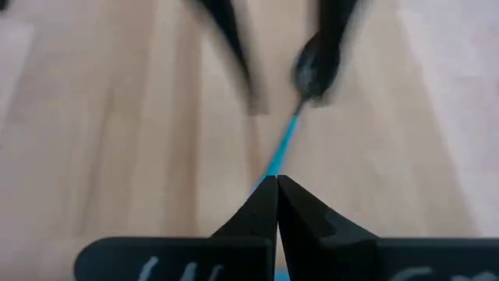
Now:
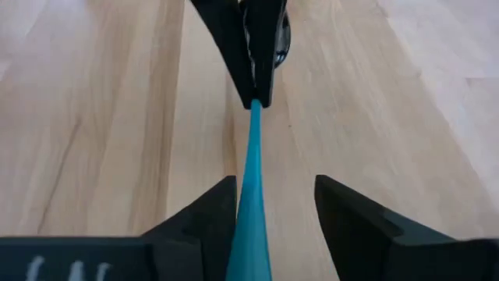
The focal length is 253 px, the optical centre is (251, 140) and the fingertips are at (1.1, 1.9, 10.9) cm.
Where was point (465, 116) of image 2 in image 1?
[453, 114]
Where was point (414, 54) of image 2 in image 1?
[417, 49]
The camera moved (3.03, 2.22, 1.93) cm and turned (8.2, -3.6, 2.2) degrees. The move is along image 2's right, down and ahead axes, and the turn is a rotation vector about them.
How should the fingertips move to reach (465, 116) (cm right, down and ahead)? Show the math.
Match in image 1: (453, 114)
Lens distortion: small
With the camera's turn undone = (453, 114) rotated by (-8.2, 3.6, -2.2) degrees = (478, 141)
Disparity in y = 141 − 116 = 25 px
Pixels from centre = 141 − 140 = 1 px
Depth = (focal length × move down − pixels from centre × move ahead) ÷ disparity = (253 × 2.22 − 1 × 1.93) ÷ 25 = (561.66 − 1.93) ÷ 25 = 559.73 ÷ 25 = 22.4 cm
Right of the camera ≈ 19.3 cm
Down from the camera ≈ -2.2 cm
Offset = (right, down, depth) − fingertips = (19.3, -2.2, 22.4) − (1.1, 1.9, 10.9) = (18.2, -4.1, 11.5) cm
Would closing now pinch that exact spot? no
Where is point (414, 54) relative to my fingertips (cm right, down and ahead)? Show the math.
Match in image 1: (417, 49)
Lens distortion: small
With the camera's turn undone = (417, 49) rotated by (-8.2, 3.6, -2.2) degrees = (430, 79)
Disparity in y = 79 − 54 = 25 px
Pixels from centre = 79 − 140 = -61 px
Depth = (focal length × move down − pixels from centre × move ahead) ÷ disparity = (253 × 2.22 − (-61) × 1.93) ÷ 25 = (561.66 − (-117.73)) ÷ 25 = 679.39 ÷ 25 = 27.2 cm
Right of the camera ≈ 17.8 cm
Down from the camera ≈ -9.4 cm
Offset = (right, down, depth) − fingertips = (17.8, -9.4, 27.2) − (1.1, 1.9, 10.9) = (16.7, -11.3, 16.3) cm
Would closing now pinch that exact spot? no
